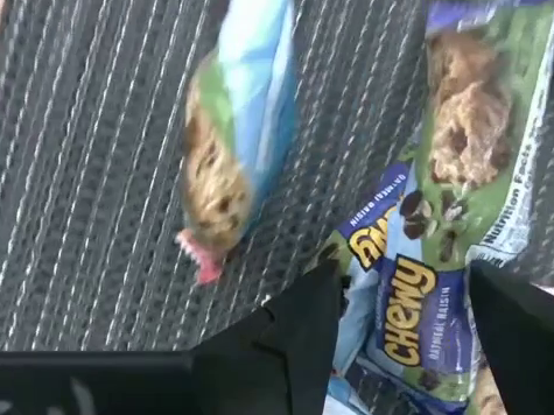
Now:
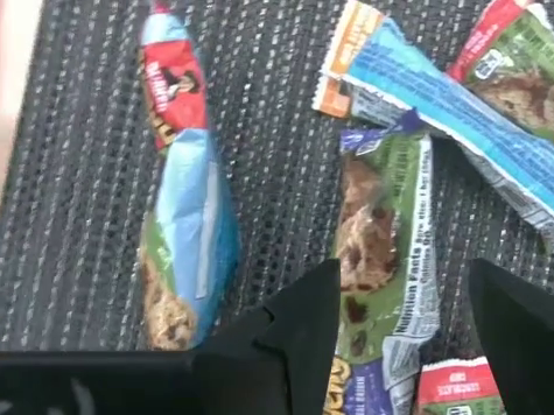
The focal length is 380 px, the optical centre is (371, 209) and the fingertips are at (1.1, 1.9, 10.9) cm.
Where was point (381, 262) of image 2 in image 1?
[488, 154]
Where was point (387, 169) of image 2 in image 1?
[507, 41]
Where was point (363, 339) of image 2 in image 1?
[451, 244]
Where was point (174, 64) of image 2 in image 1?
out of view
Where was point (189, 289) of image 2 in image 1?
[249, 156]
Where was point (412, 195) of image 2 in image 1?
[534, 76]
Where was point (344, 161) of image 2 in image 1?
[437, 39]
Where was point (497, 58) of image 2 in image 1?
out of view
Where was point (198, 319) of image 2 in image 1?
[255, 195]
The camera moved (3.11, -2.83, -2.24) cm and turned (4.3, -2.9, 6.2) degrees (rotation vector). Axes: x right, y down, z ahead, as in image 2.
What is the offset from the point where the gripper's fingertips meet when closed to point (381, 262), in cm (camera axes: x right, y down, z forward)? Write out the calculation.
Match in image 1: (488, 154)
Lens distortion: small
Corrected for the turn = (488, 154) rotated by (-4.3, 2.9, -6.2) degrees = (503, 169)
Parallax in x = 503 − 381 = 122 px
Pixels from centre = 503 − 371 = 132 px
Depth = (focal length × move right − pixels from centre × move ahead) / parallax = (380 × 3.11 − 132 × (-2.24)) / 122 = (1181.8 − (-295.68)) / 122 = 1477.48 / 122 = 12.1 cm
Right of the camera = (x − centre x) × depth / focal length = (381 − 371) × 12.1 / 380 = 0.3 cm
Down from the camera = (y − centre y) × depth / focal length = (262 − 209) × 12.1 / 380 = 1.7 cm
Offset = (right, down, depth) − fingertips = (0.3, 1.7, 12.1) − (1.1, 1.9, 10.9) = (-0.8, -0.2, 1.2) cm
Is that point where the fingertips would close? maybe
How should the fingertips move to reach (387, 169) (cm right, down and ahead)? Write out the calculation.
Match in image 1: (507, 41)
Lens distortion: small
Corrected for the turn = (507, 41) rotated by (-4.3, 2.9, -6.2) degrees = (507, 57)
Parallax in x = 507 − 387 = 120 px
Pixels from centre = 507 − 371 = 136 px
Depth = (focal length × move right − pixels from centre × move ahead) / parallax = (380 × 3.11 − 136 × (-2.24)) / 120 = (1181.8 − (-304.64)) / 120 = 1486.44 / 120 = 12.4 cm
Right of the camera = (x − centre x) × depth / focal length = (387 − 371) × 12.4 / 380 = 0.5 cm
Down from the camera = (y − centre y) × depth / focal length = (169 − 209) × 12.4 / 380 = -1.3 cm
Offset = (right, down, depth) − fingertips = (0.5, -1.3, 12.4) − (1.1, 1.9, 10.9) = (-0.6, -3.2, 1.5) cm
Is that point where the fingertips would close? no
